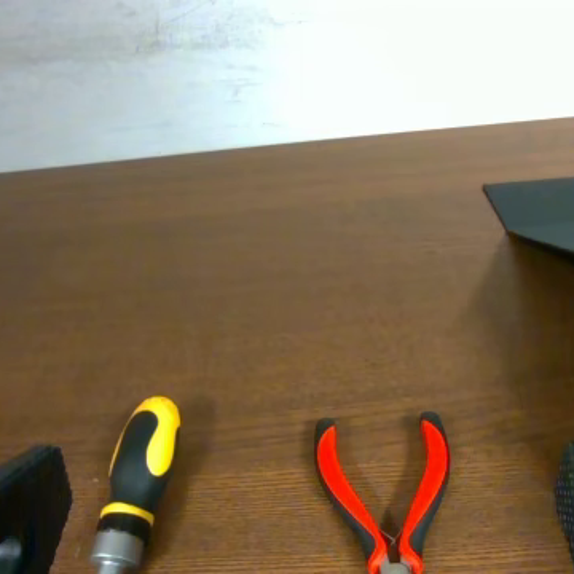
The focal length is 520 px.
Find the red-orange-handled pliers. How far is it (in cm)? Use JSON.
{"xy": [348, 503], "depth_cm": 24.0}
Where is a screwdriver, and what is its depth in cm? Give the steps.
Position in the image: (145, 447)
Edge pixels: (110, 480), (163, 492)
Apparent size = √((163 - 110)² + (492 - 480)²) = 54 px
Real size ≈ 2.5 cm
Distance from the camera = focal length × real size / apparent size = 520 × 2.5 / 54 = 24.1 cm
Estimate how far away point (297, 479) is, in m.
0.266
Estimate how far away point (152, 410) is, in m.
0.268
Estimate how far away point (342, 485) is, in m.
0.248
